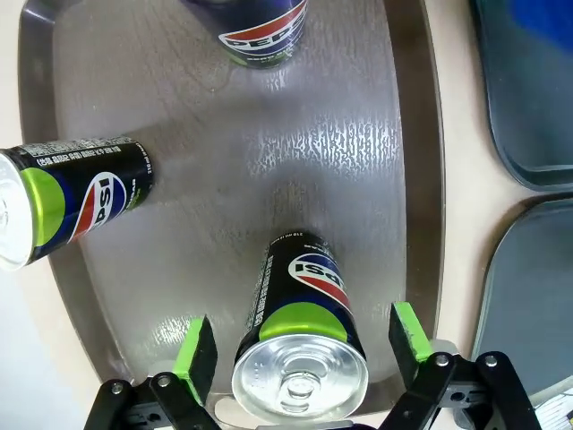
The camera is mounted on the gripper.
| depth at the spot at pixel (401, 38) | 17.7 cm |
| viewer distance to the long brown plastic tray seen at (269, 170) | 20.5 cm |
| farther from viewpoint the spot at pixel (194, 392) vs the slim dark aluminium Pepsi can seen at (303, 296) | the slim dark aluminium Pepsi can seen at (303, 296) |
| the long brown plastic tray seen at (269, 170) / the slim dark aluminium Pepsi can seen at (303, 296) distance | 10.2 cm |
